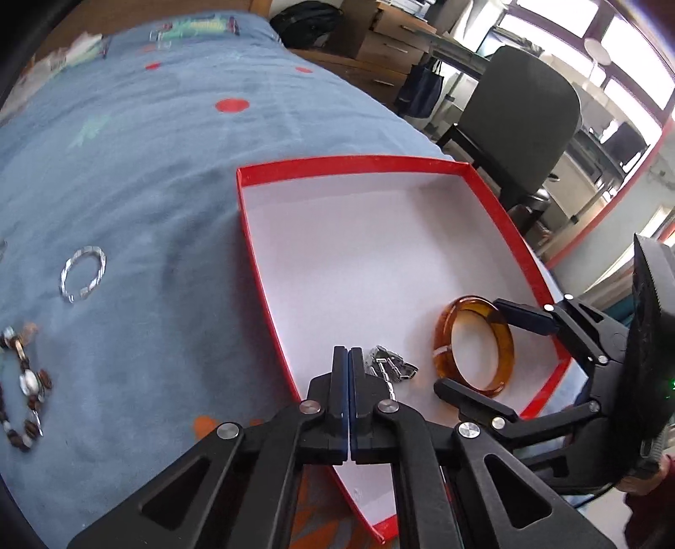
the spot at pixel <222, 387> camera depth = 10 cm
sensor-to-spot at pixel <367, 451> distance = 6 cm
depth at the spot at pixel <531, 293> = 18 cm
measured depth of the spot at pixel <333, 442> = 7 cm
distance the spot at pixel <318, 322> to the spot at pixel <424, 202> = 15 cm
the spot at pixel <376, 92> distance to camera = 129 cm
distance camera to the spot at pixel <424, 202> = 21 cm
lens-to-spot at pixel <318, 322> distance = 14 cm
